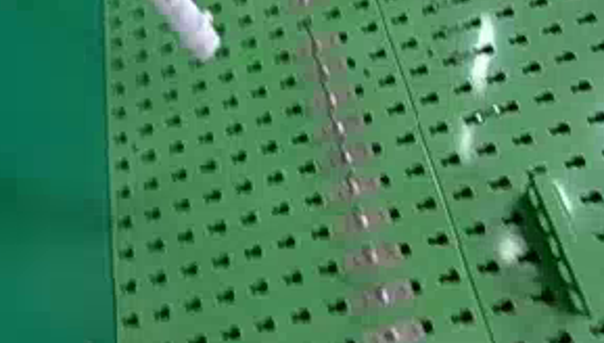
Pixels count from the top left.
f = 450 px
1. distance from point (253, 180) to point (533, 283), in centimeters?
Roughly 40.5 cm in a straight line.
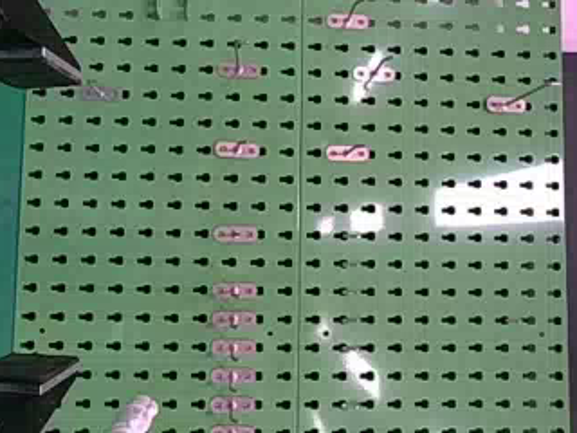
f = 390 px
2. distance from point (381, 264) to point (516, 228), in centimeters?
Roughly 26.6 cm in a straight line.
